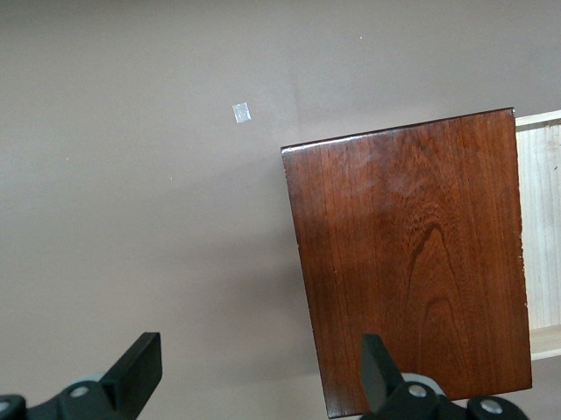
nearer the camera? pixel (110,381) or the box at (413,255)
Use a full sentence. Measured from the camera, the closer of pixel (110,381) and the box at (413,255) is pixel (110,381).
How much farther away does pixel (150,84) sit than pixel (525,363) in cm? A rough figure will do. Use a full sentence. From the camera, pixel (150,84) is more distant than pixel (525,363) by 15 cm.
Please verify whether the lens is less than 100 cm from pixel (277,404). Yes
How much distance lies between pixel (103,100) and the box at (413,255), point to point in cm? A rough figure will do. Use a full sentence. The box at (413,255) lies at a distance from pixel (103,100) of about 54 cm.
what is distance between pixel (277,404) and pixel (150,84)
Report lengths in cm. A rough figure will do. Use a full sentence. Going straight from pixel (277,404) to pixel (150,84) covers 63 cm.
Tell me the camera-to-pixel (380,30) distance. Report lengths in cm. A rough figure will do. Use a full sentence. From the viewpoint of this photo, pixel (380,30) is 55 cm away.
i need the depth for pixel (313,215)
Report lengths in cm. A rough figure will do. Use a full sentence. The estimated depth of pixel (313,215) from the camera is 38 cm.
